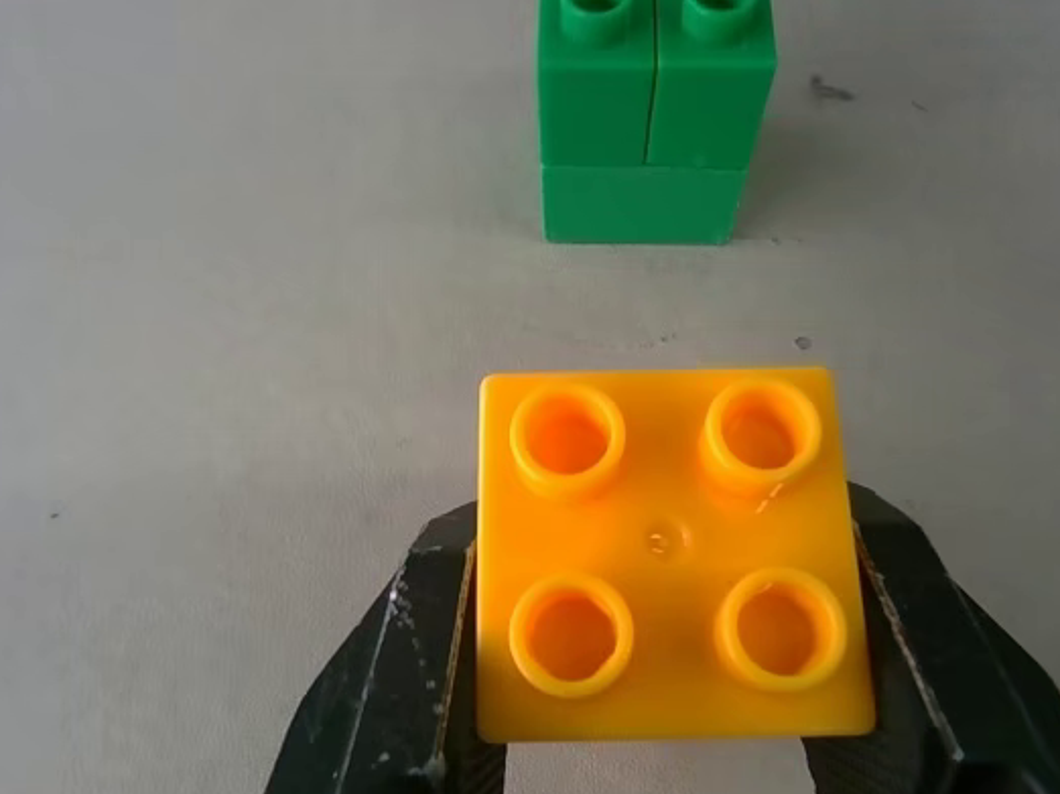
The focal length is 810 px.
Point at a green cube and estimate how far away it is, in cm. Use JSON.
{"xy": [595, 21], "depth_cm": 10.4}
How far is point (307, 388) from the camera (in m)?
0.127
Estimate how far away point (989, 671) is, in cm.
6.3
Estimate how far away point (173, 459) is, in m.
0.123
